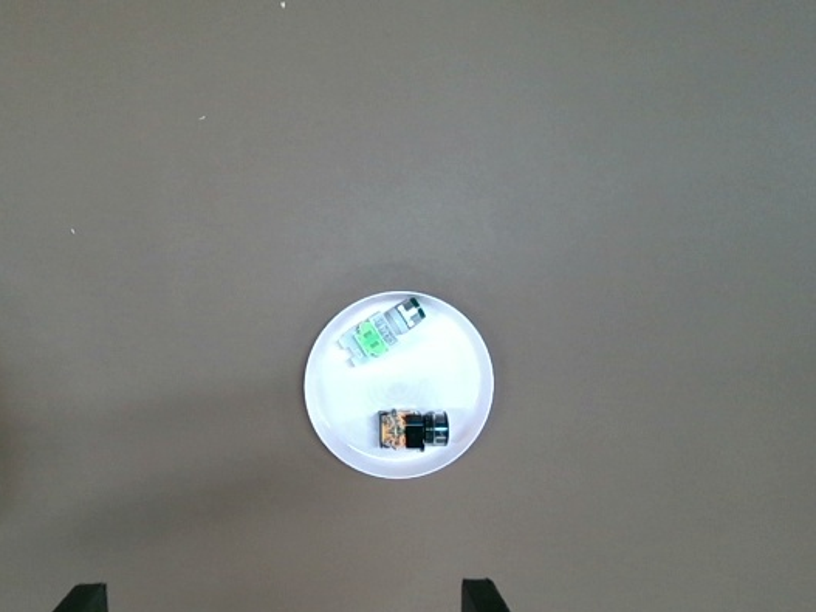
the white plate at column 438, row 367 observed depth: 60 cm
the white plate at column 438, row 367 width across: 19 cm
